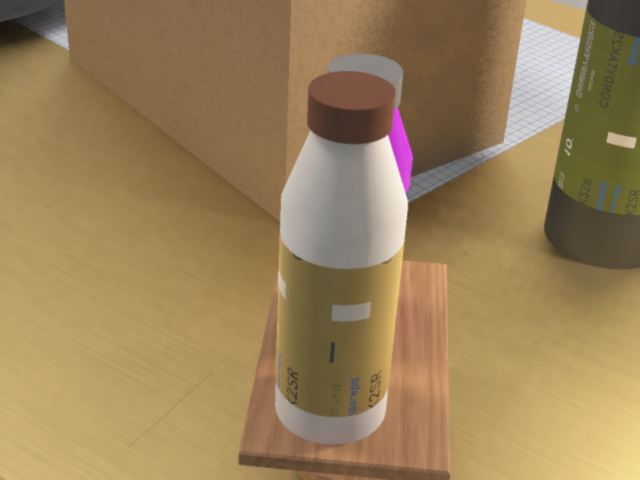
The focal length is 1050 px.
**Say which is more distant from the camera: the bottle at (340, 263) or the spot at (262, 296).**
The spot at (262, 296).

**I need to know which is nearer the camera, the spot at (298, 203) or the spot at (504, 415).**
The spot at (298, 203).

**What is the depth value of the spot at (243, 384)?**
About 54.7 cm.

**Which is the more distant of the spot at (184, 19) and the spot at (260, 314)?**
The spot at (184, 19).

